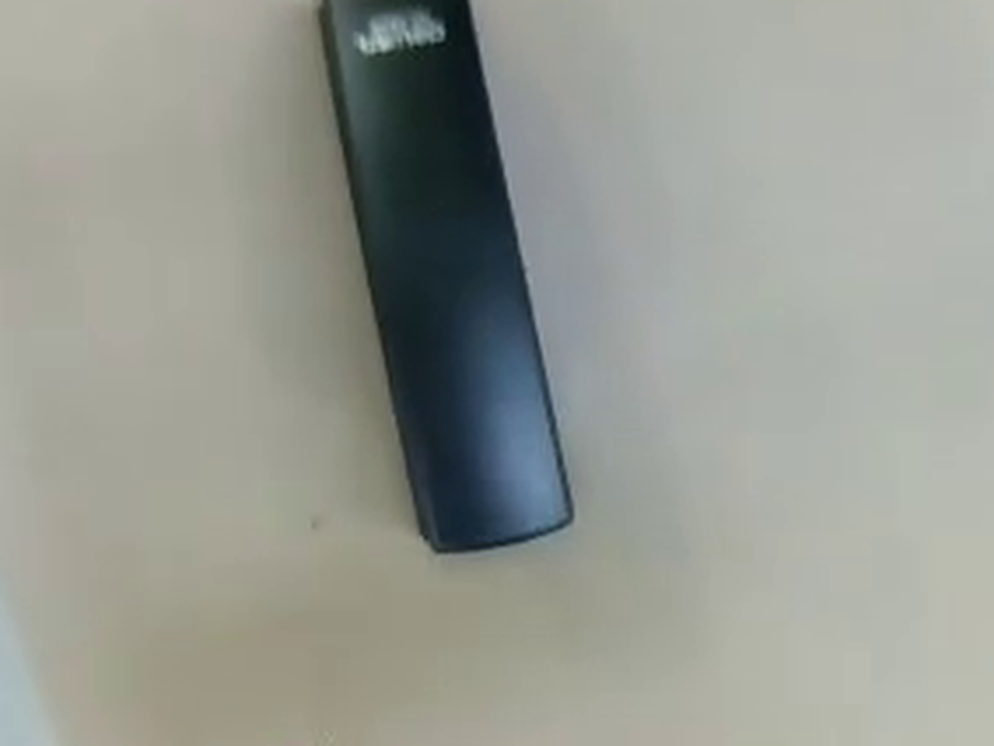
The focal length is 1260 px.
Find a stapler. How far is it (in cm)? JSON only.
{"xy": [446, 257], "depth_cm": 23.0}
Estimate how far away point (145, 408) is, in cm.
26.8
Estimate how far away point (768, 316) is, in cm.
29.0
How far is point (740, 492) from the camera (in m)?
0.294
